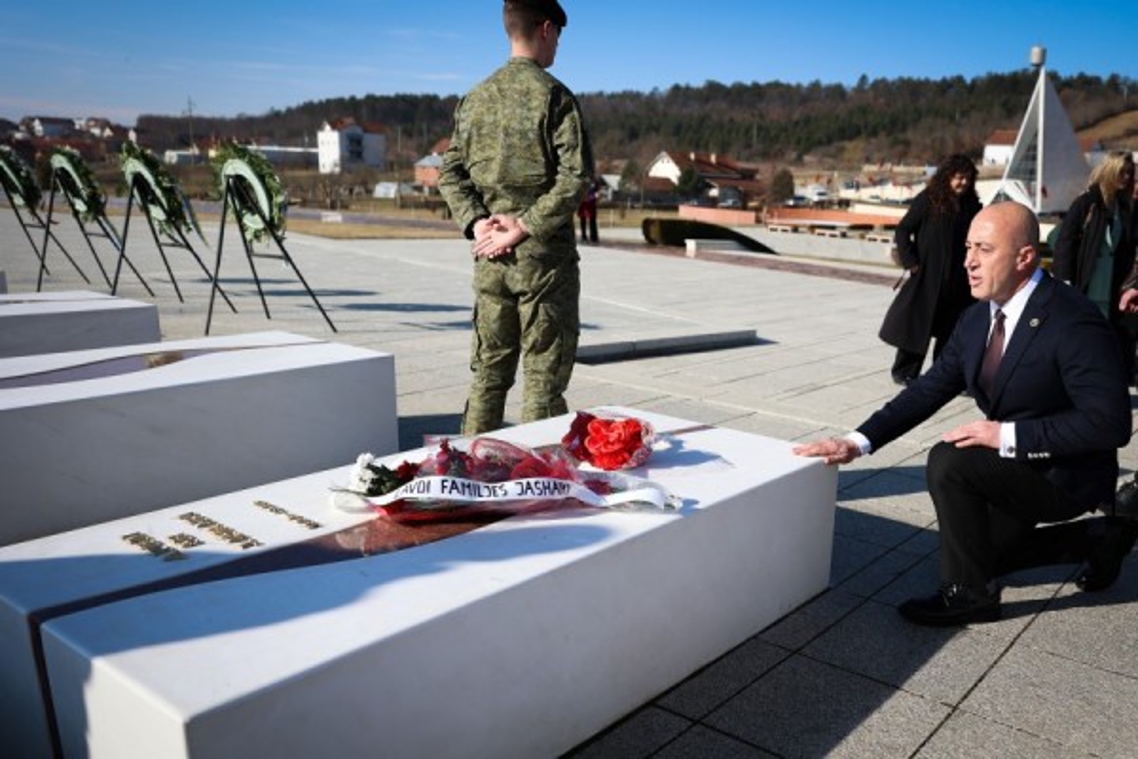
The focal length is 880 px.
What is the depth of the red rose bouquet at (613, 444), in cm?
313.9
